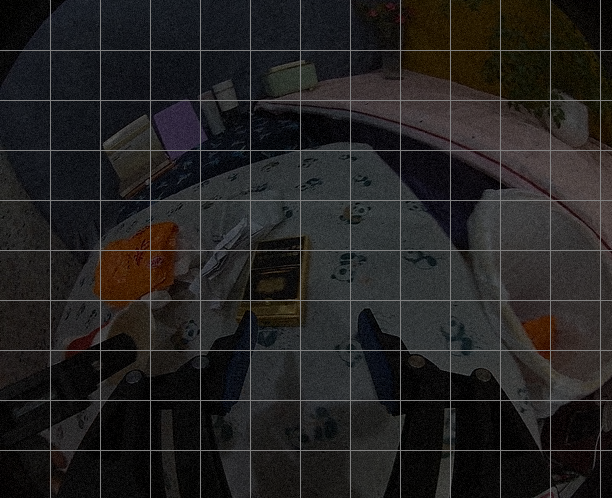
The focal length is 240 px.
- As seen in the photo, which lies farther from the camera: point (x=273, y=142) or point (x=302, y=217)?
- point (x=273, y=142)
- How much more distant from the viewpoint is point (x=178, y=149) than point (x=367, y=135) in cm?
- 10.3cm
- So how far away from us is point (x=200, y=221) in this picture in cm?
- 32.1cm
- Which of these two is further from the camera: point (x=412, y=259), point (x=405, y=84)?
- point (x=405, y=84)
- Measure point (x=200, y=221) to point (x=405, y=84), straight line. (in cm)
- 84.6cm
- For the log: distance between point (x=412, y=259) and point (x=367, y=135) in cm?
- 56.0cm
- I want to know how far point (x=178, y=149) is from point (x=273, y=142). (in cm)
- 39.8cm
